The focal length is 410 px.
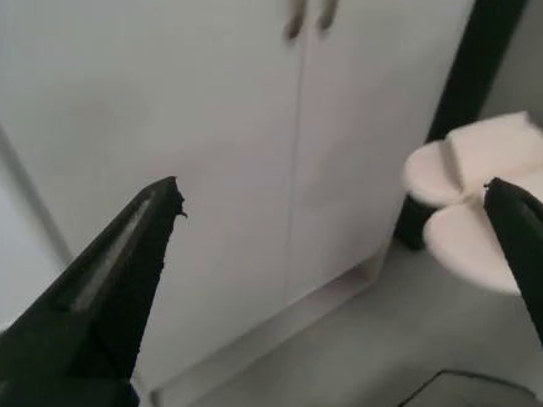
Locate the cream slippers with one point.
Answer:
(467, 164)

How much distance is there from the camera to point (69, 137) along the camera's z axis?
0.717ft

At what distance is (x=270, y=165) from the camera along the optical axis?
0.339 metres

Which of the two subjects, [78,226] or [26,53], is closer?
[26,53]

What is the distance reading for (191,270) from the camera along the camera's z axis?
0.353m

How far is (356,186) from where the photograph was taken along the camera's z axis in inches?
18.04

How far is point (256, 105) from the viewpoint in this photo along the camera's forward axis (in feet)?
0.961

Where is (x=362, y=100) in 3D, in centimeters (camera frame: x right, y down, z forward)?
(8.4, -9.5, 37.1)

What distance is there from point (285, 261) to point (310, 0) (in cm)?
27.2

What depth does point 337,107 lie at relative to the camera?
35.4cm

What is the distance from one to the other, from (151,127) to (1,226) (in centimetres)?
9.3

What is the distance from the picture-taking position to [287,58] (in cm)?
28.5

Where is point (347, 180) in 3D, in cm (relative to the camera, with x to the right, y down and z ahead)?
(8.2, -2.5, 43.6)

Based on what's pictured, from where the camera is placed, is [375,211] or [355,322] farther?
[355,322]

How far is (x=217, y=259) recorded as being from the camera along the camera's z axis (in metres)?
0.369

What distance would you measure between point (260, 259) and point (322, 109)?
6.47 inches

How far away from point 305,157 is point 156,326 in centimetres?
19.9

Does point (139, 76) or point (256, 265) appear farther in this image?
point (256, 265)
